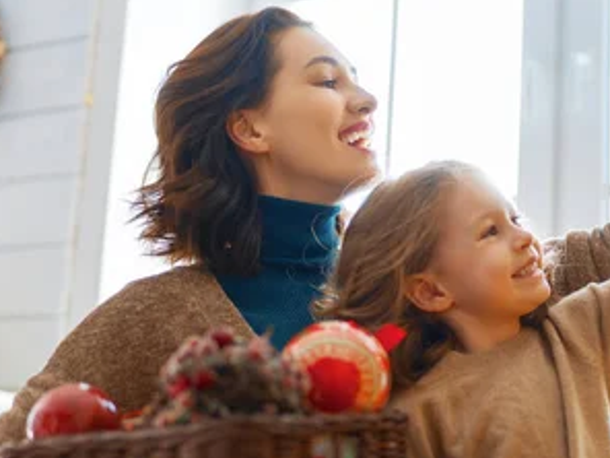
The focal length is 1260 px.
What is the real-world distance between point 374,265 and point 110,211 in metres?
1.26

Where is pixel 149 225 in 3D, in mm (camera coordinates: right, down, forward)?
(-197, -4, 1639)

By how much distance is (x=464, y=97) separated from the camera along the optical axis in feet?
8.20

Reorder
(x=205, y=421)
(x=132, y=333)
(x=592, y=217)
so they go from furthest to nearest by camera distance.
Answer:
(x=592, y=217)
(x=132, y=333)
(x=205, y=421)

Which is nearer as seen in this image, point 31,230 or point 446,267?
point 446,267

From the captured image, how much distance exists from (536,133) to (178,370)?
1513 millimetres

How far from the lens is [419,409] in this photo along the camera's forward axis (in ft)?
4.10

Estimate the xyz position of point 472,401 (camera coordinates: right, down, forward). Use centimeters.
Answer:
(17, 17, 123)

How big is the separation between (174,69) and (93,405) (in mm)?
716

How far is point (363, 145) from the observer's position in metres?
1.54

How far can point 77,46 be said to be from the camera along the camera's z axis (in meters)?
2.68

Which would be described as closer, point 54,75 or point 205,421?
point 205,421

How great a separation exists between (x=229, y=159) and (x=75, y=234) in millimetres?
1047

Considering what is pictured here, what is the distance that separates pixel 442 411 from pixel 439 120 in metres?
1.35

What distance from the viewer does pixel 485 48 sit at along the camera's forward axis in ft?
8.17

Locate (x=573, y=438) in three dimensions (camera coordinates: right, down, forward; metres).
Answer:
(0.26, 0.20, 1.19)

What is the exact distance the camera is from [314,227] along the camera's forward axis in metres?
1.60

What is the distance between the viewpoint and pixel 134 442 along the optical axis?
37.5 inches

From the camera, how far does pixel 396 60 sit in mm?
2593

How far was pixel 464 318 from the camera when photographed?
135 centimetres

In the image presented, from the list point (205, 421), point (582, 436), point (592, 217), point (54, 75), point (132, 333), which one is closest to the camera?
point (205, 421)

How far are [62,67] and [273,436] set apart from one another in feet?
6.28

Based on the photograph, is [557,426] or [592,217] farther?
[592,217]
